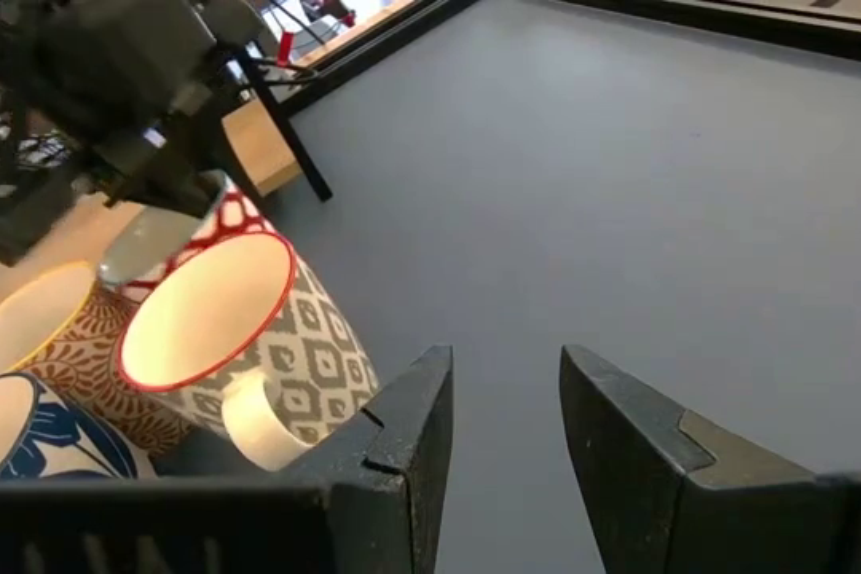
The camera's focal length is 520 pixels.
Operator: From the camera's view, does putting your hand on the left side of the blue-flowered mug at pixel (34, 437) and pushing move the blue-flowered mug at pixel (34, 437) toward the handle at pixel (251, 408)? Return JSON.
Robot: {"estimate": "yes"}
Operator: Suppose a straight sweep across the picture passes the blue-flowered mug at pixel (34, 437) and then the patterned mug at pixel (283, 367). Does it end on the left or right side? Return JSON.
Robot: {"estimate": "right"}
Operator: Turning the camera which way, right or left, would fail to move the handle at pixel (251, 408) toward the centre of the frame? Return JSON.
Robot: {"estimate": "right"}
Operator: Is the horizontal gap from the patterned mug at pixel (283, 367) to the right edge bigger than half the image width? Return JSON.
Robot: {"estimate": "yes"}
